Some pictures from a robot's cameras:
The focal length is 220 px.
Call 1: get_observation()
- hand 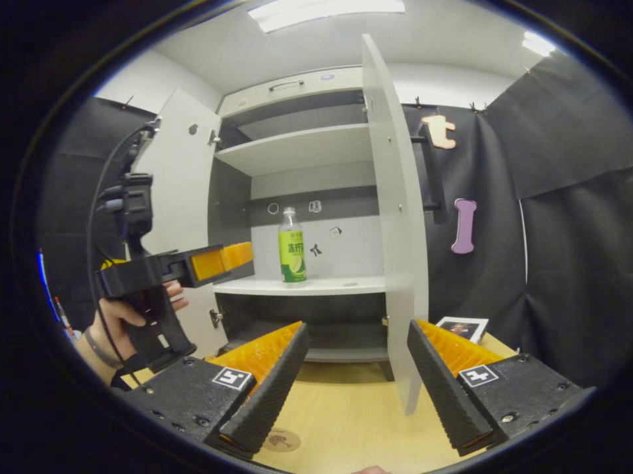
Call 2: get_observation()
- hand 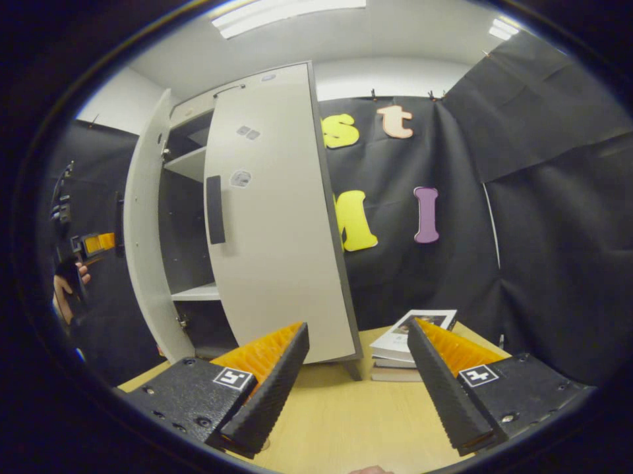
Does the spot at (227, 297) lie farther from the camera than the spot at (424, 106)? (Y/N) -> N
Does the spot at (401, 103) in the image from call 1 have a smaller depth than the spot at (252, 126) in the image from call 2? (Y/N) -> N
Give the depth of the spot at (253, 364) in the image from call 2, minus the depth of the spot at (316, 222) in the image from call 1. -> -67.3 cm
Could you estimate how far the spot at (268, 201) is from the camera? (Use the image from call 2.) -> 41.3 cm
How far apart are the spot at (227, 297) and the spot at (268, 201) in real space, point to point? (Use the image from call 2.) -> 24.0 cm
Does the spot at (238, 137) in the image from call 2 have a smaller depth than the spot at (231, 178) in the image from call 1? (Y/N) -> Y
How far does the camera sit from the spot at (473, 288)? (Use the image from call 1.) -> 77.7 cm
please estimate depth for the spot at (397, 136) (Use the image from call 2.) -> 90.3 cm
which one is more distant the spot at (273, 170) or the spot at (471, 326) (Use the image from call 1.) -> the spot at (273, 170)
